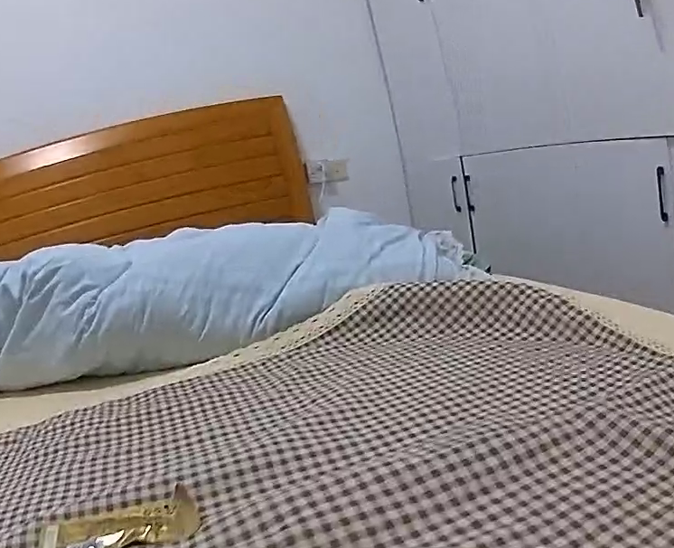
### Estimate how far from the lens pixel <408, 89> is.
roughly 2.045 metres

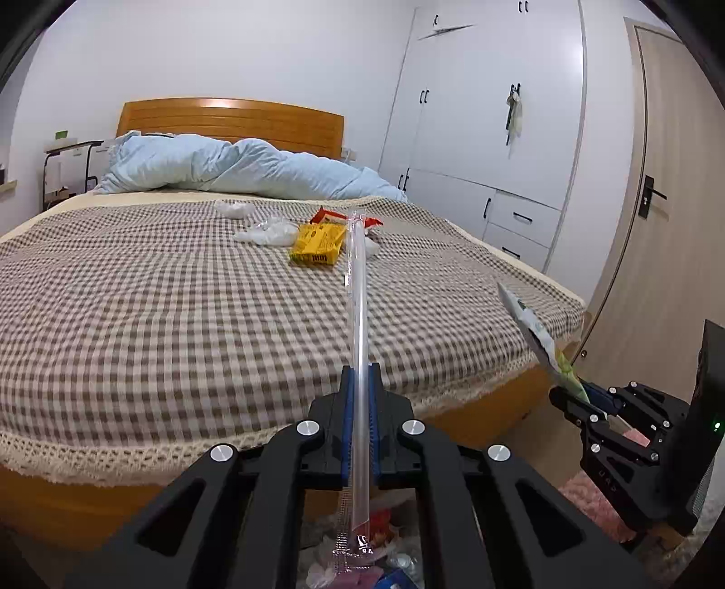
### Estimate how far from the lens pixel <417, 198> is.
roughly 1.917 metres

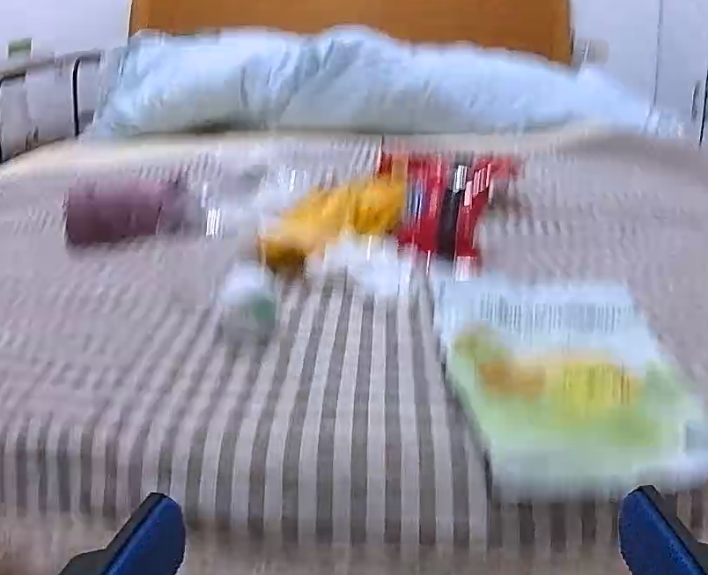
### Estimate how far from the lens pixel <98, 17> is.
roughly 1.956 metres

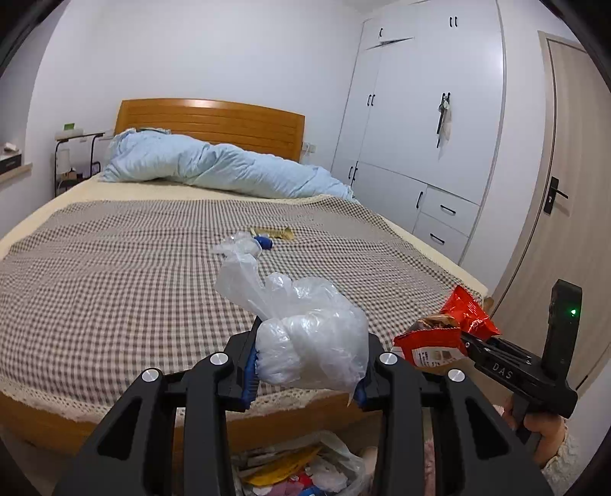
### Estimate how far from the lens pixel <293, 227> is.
roughly 0.764 metres

